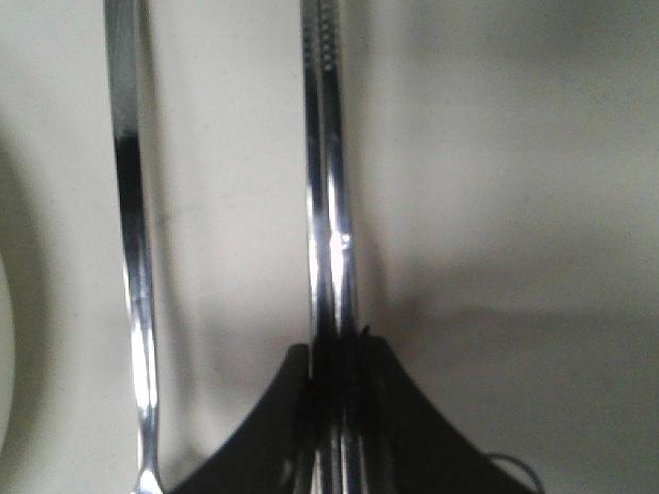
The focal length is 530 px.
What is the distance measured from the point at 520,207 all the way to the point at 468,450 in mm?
67

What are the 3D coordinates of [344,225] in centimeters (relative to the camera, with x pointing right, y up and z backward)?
(0.4, 0.5, -12.9)

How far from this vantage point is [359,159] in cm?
12.9

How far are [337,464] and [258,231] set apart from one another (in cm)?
6.0

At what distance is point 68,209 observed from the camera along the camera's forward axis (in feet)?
0.472

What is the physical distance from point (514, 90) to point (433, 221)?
3.5 centimetres

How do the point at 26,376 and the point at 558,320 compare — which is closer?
the point at 558,320

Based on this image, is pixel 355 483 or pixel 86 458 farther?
pixel 86 458

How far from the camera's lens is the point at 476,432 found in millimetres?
130

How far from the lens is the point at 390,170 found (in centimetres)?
12.8

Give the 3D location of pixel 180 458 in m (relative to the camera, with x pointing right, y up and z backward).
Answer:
(-0.040, -0.057, -0.145)

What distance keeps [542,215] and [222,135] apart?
3.18 inches

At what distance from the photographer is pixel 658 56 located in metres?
0.116

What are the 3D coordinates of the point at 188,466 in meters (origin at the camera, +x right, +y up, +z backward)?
(-0.038, -0.059, -0.144)

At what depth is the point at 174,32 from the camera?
0.135 metres

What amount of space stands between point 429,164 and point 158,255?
0.075 metres

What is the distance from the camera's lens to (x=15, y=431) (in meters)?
0.153

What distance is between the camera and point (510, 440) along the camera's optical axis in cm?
12.9

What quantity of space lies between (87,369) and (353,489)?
0.079 metres

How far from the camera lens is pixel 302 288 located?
13.5 centimetres

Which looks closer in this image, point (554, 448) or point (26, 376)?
point (554, 448)
